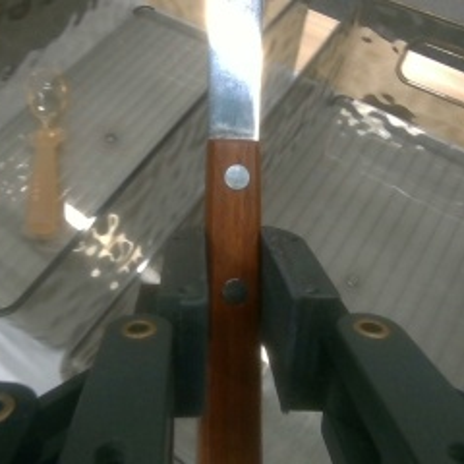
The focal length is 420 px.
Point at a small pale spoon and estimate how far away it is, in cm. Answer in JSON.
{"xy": [41, 182], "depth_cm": 26.7}
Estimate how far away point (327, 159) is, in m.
0.279
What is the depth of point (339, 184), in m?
0.270
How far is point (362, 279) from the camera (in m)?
0.239
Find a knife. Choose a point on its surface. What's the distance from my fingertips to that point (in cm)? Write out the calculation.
Where the fingertips would meet: pixel (227, 264), depth ≈ 11.2 cm
Knife: pixel (232, 194), depth ≈ 9.4 cm
Ahead = object depth - fingertip depth = 9.4 - 11.2 = -1.8 cm
Right of the fingertips ≈ 0.0 cm
Down from the fingertips ≈ -1.7 cm
Distance = sqrt(ahead^2 + right^2 + down^2) = sqrt((-1.8)^2 + 0.0^2 + (-1.7)^2) = 2.5 cm
